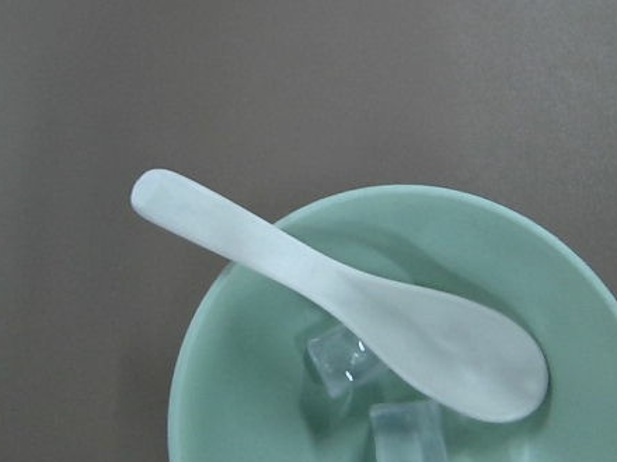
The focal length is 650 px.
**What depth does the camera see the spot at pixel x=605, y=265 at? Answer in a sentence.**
In camera coordinates, the spot at pixel x=605, y=265 has a depth of 0.244 meters.

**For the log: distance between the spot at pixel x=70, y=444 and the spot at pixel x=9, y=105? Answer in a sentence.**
The spot at pixel x=70, y=444 and the spot at pixel x=9, y=105 sit about 0.164 meters from each other.

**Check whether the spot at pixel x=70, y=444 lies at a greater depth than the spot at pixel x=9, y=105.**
no

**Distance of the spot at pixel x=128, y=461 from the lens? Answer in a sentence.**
The spot at pixel x=128, y=461 sits 0.244 meters from the camera.

